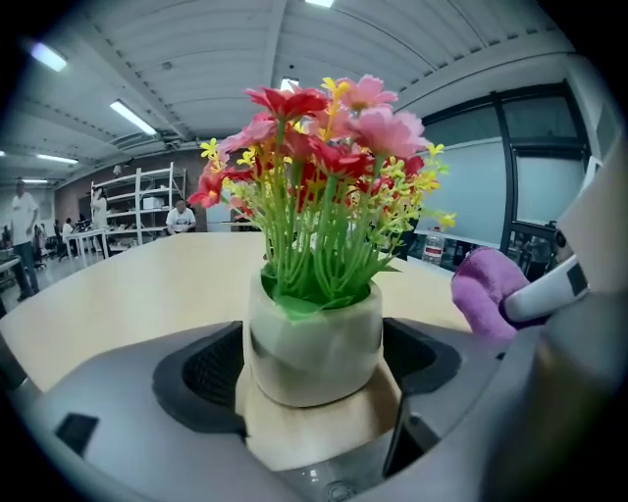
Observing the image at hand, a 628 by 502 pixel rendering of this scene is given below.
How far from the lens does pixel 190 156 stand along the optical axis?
2.719 m

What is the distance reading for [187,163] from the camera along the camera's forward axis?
273.5 cm
